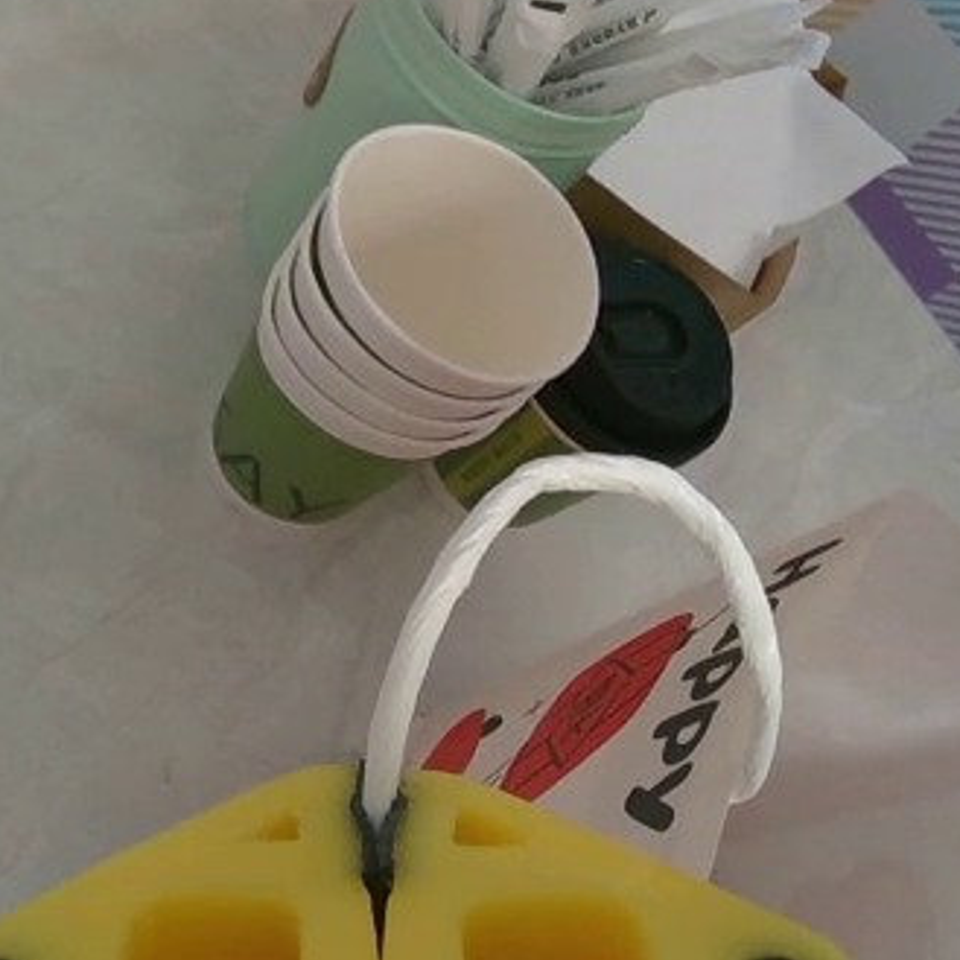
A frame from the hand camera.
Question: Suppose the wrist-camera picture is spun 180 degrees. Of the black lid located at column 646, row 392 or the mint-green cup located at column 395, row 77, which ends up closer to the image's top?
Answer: the black lid

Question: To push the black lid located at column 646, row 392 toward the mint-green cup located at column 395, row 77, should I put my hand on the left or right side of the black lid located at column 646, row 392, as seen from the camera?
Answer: right

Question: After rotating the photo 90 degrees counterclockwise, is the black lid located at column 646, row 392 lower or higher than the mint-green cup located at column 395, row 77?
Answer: higher

